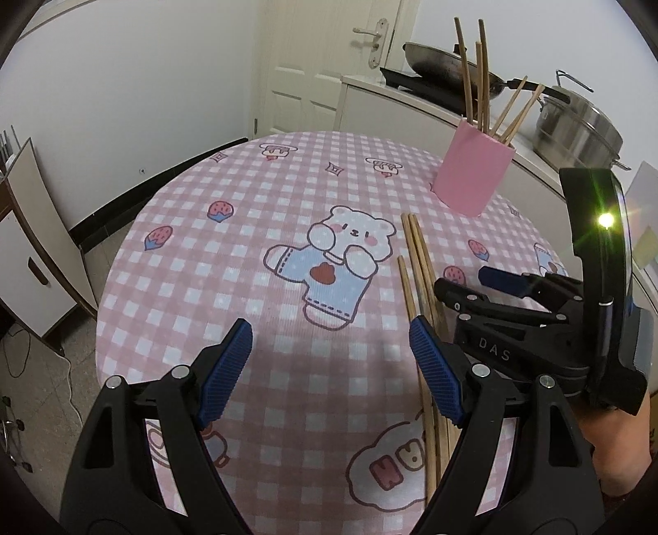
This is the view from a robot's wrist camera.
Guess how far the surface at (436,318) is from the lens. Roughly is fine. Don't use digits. eighteen centimetres
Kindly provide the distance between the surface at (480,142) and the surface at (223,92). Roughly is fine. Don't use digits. one hundred fifty-seven centimetres
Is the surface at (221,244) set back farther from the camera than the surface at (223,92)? no
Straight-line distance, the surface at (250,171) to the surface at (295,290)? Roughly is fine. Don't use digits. seventeen centimetres
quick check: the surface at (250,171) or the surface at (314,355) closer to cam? the surface at (314,355)
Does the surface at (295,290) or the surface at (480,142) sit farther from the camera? the surface at (480,142)
